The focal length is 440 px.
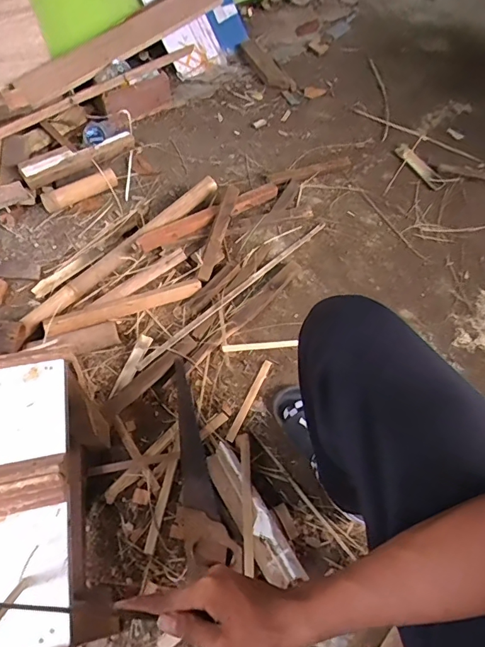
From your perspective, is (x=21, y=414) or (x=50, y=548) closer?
(x=50, y=548)

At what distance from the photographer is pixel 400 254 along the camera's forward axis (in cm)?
114.9

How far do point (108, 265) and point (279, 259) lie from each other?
1.317 feet

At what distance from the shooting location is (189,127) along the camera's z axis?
1.264 m

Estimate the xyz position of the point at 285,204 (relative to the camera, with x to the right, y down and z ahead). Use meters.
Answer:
(0.111, -0.311, 1.155)

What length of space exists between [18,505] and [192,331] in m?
0.508

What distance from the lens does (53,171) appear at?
3.577 feet

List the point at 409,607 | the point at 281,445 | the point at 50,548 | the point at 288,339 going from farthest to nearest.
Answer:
the point at 288,339
the point at 281,445
the point at 50,548
the point at 409,607

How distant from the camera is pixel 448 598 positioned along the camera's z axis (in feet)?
1.218

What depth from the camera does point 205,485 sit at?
0.812 m

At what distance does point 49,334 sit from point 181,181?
0.535m

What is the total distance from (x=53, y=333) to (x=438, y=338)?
2.770ft

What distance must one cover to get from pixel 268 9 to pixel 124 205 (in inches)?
33.48

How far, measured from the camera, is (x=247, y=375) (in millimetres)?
932

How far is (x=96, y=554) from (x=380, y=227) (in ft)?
3.240

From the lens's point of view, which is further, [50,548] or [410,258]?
[410,258]

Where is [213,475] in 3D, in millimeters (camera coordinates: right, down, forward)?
(-52, 279, 809)

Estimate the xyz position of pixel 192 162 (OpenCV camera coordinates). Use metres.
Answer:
(-0.136, -0.435, 1.199)

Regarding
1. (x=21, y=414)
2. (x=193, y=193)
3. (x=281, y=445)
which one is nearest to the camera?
(x=21, y=414)

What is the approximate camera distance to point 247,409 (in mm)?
891

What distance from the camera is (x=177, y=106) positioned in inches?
51.20

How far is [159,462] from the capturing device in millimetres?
827

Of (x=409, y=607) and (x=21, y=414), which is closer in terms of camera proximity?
(x=409, y=607)
